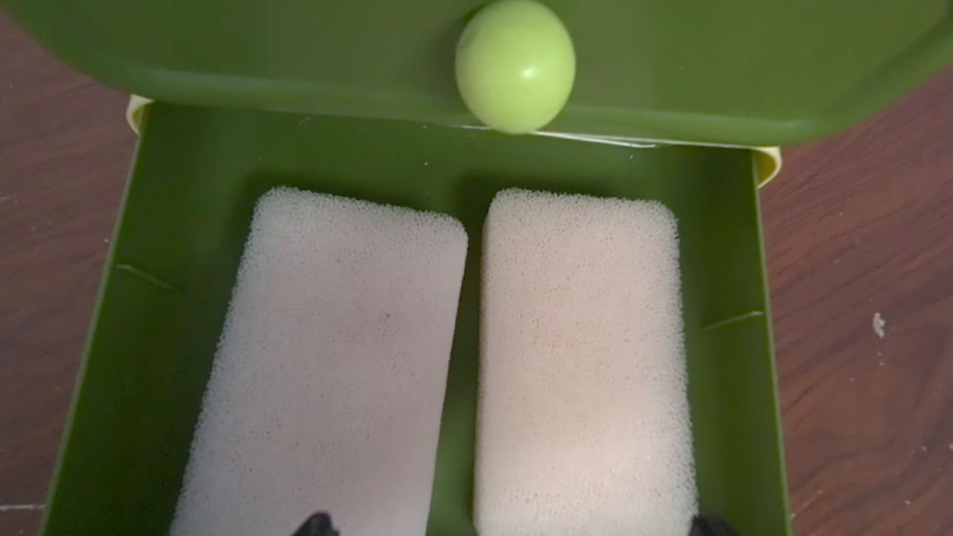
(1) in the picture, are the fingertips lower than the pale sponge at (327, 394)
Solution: yes
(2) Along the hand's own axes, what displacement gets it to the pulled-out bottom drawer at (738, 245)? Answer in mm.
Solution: right 81, up 4, forward 95
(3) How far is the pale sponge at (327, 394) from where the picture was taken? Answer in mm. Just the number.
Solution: 152
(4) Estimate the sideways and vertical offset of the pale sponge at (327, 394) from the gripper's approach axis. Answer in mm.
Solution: left 54, down 20
